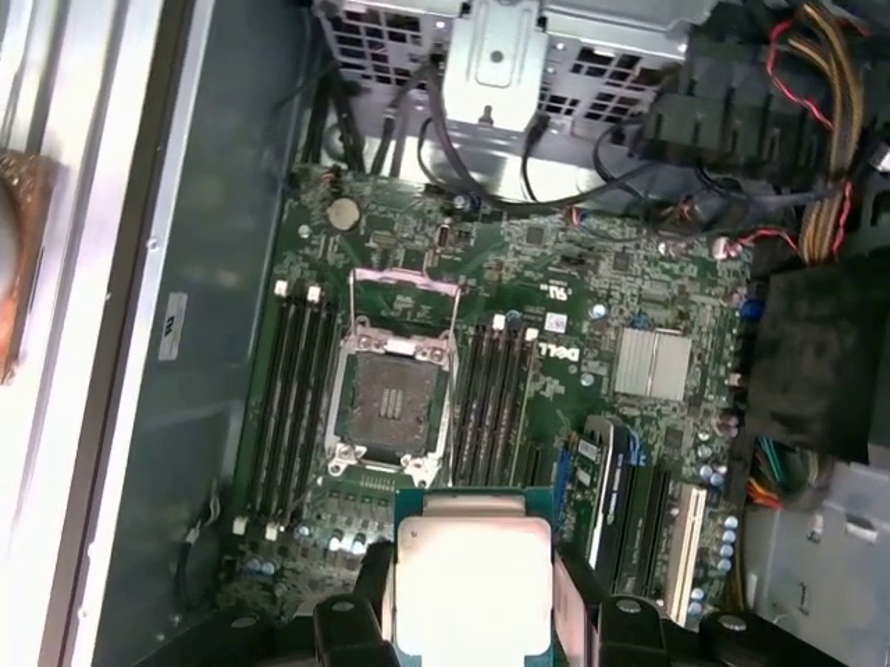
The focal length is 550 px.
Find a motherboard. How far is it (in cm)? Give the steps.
Pixel: (449, 343)
Opposite edges: (252, 385), (725, 463)
Size in the image = √((725 − 252)² + (463 − 385)²) = 479 px
Physical size ≈ 30.7 cm
Distance = focal length × physical size ÷ size in the image = 550 × 30.7 ÷ 479 = 35.3 cm
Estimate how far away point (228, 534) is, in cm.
34.9
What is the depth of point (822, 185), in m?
0.28
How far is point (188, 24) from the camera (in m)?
0.20
